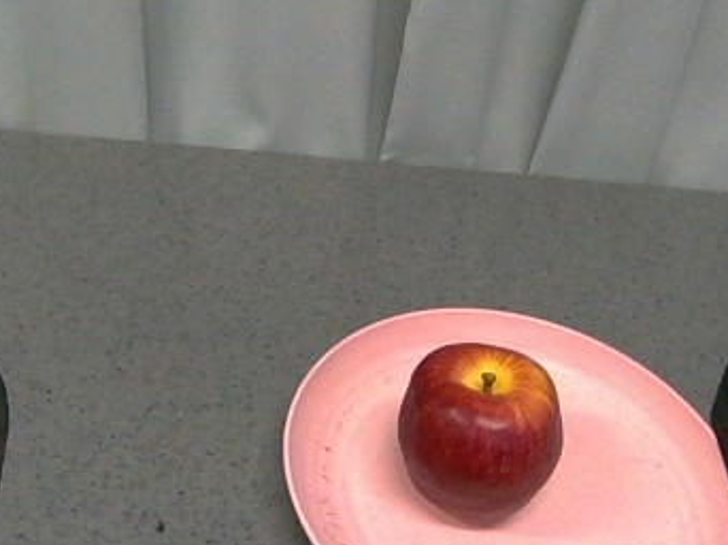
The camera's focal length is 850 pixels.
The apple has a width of 7.3 cm.
